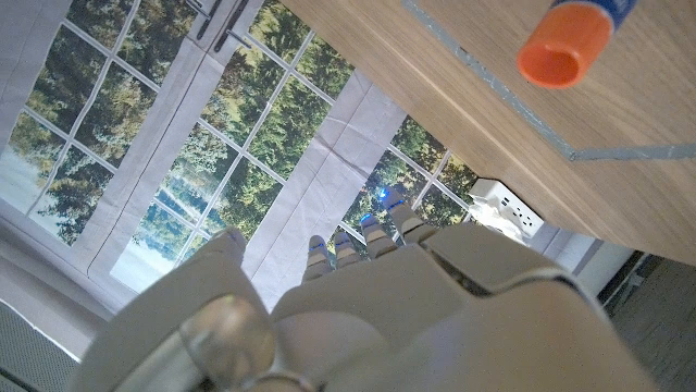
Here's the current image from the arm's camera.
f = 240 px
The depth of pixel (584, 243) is 534 millimeters.
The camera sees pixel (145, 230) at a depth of 564 millimeters.
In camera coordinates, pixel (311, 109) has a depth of 546 millimeters.
